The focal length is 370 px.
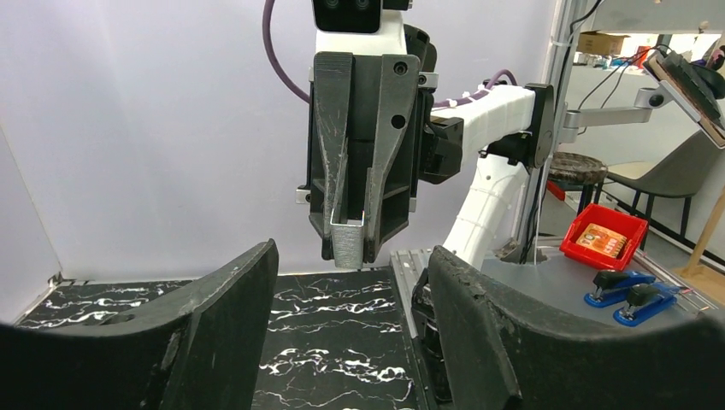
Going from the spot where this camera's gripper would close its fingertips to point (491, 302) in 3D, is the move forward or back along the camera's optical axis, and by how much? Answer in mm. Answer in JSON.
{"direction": "back", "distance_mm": 63}

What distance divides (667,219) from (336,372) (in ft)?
7.802

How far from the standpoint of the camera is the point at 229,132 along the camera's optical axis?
71.1 centimetres

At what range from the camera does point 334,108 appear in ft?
0.660

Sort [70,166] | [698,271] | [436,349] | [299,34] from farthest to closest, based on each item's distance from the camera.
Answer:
[698,271], [70,166], [299,34], [436,349]

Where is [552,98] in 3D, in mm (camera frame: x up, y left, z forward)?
(147, -263, 490)

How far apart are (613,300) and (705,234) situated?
1.736 metres

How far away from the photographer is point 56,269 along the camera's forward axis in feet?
2.661

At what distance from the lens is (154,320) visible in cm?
7.4

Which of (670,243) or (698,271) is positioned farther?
(670,243)

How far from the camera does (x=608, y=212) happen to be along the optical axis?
821mm

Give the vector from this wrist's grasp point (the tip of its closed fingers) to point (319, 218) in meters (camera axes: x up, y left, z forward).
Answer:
(0.012, 0.019, 0.070)

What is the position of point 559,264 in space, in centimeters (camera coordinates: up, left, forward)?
(-12.3, -44.6, 80.4)

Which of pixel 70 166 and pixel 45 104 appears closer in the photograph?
pixel 45 104

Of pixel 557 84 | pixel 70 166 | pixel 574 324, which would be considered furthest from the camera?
pixel 70 166

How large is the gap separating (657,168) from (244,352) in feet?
7.929

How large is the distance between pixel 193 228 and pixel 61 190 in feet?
0.881

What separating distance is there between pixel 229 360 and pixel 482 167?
506 mm

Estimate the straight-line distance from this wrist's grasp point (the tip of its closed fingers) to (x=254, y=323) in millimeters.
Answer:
48

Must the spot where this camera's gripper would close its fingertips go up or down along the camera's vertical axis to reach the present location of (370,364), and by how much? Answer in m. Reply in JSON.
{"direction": "down", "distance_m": 0.227}

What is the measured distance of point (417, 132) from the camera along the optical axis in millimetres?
228

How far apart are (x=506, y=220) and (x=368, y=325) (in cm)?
40.3

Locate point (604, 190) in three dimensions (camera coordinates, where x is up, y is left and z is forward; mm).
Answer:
(125, -1686, 2485)

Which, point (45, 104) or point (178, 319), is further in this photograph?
point (45, 104)

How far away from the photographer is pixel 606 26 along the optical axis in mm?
2672

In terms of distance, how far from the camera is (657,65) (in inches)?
22.47

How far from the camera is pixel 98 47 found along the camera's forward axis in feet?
2.080
